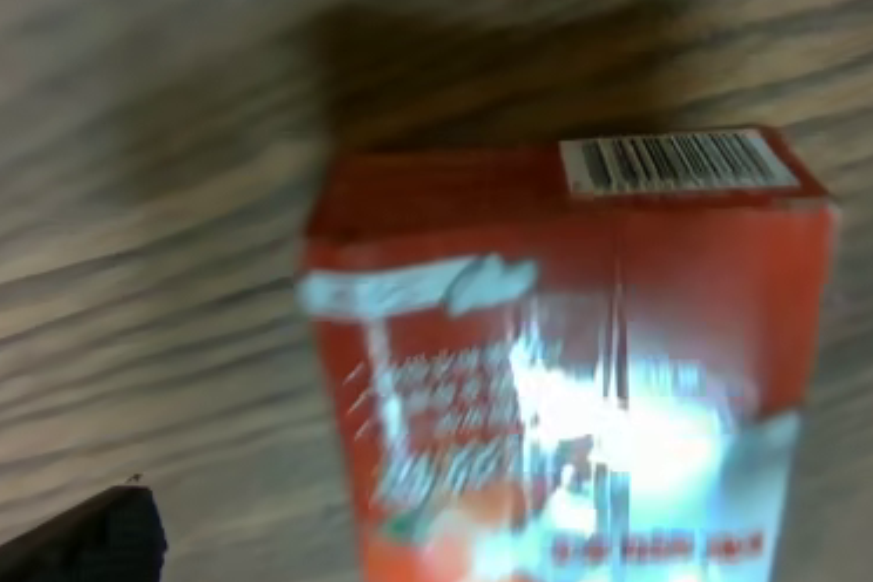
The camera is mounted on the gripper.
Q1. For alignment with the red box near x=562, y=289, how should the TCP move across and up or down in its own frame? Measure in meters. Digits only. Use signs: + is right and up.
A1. [0.007, 0.026]

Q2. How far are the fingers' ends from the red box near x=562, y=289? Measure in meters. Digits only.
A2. 0.031

